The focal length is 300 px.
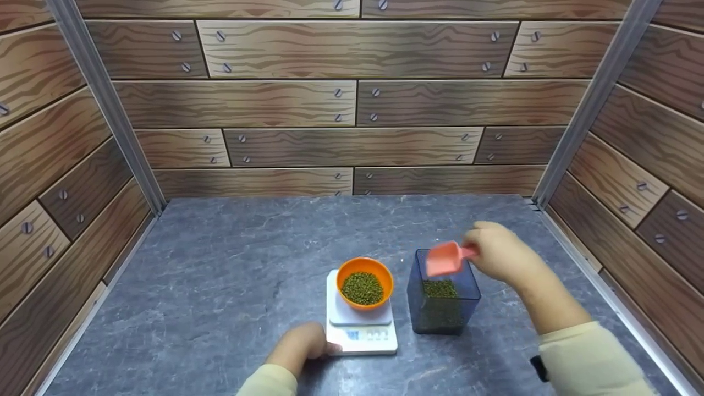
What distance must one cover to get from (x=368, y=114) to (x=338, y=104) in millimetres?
83

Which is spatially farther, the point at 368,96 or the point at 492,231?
the point at 368,96

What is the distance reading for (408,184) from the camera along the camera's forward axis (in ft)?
3.037

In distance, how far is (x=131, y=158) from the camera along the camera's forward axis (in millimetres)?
803

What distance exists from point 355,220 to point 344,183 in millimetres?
132

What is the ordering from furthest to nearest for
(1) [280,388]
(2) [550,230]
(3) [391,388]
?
(2) [550,230] → (3) [391,388] → (1) [280,388]

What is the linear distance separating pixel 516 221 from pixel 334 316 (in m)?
0.597

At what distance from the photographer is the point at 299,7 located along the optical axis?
24.86 inches

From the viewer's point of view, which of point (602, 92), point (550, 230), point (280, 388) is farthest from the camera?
point (550, 230)

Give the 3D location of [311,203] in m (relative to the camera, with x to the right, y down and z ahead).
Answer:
(-0.088, 0.035, 0.906)

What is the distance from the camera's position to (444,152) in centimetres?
85.5

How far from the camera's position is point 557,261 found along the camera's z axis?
75.2 cm

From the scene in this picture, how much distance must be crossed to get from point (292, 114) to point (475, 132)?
0.496 metres

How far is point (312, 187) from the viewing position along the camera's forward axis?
92.5cm

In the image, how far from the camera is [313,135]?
811 millimetres

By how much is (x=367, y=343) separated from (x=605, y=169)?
72.3cm

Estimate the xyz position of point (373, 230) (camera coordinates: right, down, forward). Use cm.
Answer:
(8.9, 10.7, 82.0)

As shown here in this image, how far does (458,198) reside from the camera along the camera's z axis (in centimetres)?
93.2

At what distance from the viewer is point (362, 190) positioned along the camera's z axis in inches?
36.59

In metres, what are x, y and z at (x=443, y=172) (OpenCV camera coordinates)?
(0.311, -0.057, 0.903)

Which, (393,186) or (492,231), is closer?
(492,231)

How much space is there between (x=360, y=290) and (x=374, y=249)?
18.7 cm

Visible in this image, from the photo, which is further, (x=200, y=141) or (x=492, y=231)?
(x=200, y=141)
